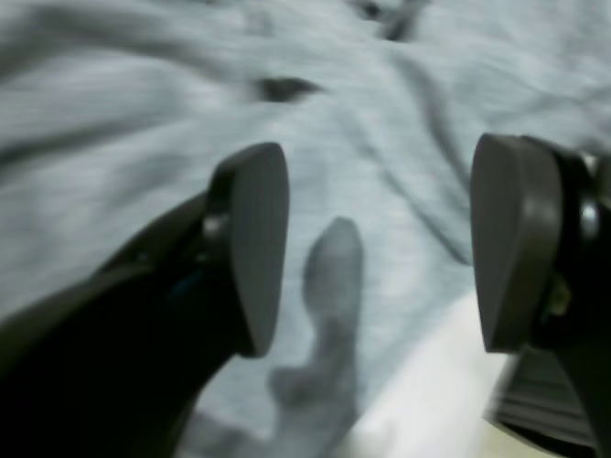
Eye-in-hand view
sensor-to-spot at <37, 33> distance ... 19 cm
straight-line distance the spot at <5, 152> to the spot at <407, 228> ... 16 cm
the spot at <447, 367> depth ... 24 cm
camera depth of the spot at <599, 93> ... 29 cm
distance between the spot at <380, 239> and the spot at <447, 367> ... 8 cm
viewer distance to the spot at <380, 239> ... 23 cm
